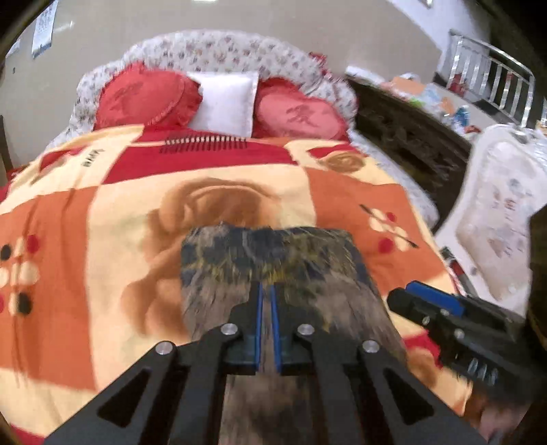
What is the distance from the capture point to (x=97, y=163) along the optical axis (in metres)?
0.25

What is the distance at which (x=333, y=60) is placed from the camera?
2.980 feet

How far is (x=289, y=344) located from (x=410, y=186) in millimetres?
839

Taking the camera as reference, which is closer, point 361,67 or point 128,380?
point 128,380

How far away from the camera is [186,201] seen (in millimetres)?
232

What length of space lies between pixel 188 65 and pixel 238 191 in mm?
712

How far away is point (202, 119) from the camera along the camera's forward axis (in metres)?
0.56

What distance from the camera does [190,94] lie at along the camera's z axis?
1.652ft

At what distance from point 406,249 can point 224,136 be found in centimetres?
41.5

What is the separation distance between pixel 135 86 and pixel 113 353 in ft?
2.34

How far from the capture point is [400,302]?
0.13m

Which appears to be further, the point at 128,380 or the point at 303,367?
the point at 303,367

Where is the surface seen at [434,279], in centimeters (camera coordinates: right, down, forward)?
(32.5, 8.6, 29.6)

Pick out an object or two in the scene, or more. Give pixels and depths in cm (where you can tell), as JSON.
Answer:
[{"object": "dark patterned garment", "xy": [274, 260]}, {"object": "white pillow", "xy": [226, 99], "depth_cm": 59.6}]

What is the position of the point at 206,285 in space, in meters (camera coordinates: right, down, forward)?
(-0.054, 0.048, 0.187)

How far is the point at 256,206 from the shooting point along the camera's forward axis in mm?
247

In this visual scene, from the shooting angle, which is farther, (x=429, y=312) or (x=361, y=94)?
(x=361, y=94)

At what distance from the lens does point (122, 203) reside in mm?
218
